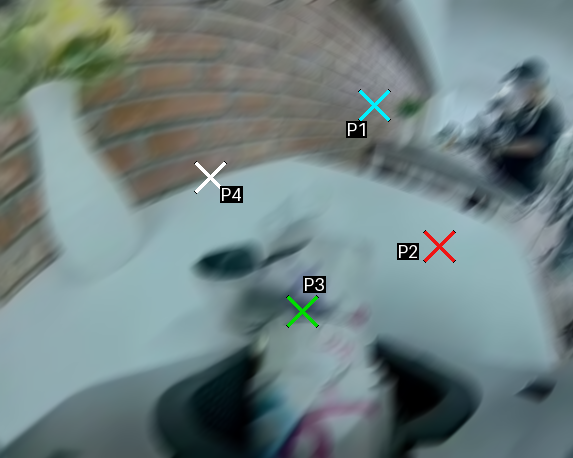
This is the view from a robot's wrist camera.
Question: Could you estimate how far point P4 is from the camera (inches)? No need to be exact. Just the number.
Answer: 15

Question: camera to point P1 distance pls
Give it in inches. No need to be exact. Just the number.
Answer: 31

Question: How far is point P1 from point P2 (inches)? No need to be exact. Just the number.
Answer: 37

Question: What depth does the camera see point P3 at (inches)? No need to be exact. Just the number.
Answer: 3

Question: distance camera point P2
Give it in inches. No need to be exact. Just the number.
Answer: 7

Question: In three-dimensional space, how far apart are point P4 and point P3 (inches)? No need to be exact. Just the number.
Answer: 15

